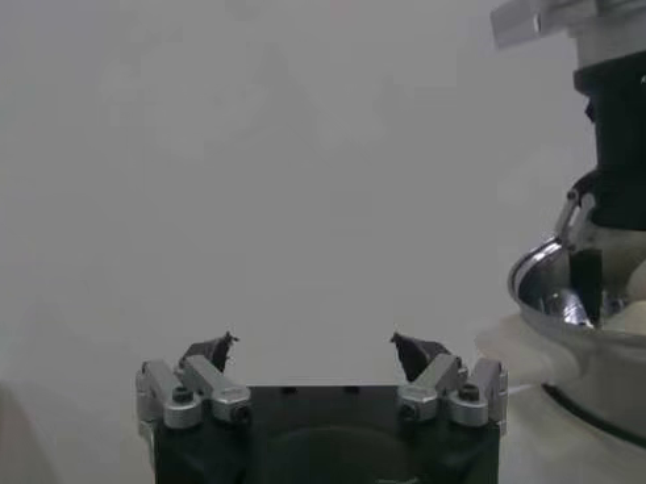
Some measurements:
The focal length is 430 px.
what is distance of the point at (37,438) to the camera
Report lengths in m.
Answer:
It's about 0.620 metres away.
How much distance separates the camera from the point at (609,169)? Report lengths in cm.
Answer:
I'd estimate 30.5 centimetres.
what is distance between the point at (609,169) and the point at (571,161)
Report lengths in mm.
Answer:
That's roughly 330 millimetres.
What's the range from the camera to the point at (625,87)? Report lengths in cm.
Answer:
Estimated at 28.1 centimetres.
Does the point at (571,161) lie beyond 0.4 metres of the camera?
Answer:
Yes
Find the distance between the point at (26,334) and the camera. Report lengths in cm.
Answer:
The camera is 59.2 centimetres from the point at (26,334).
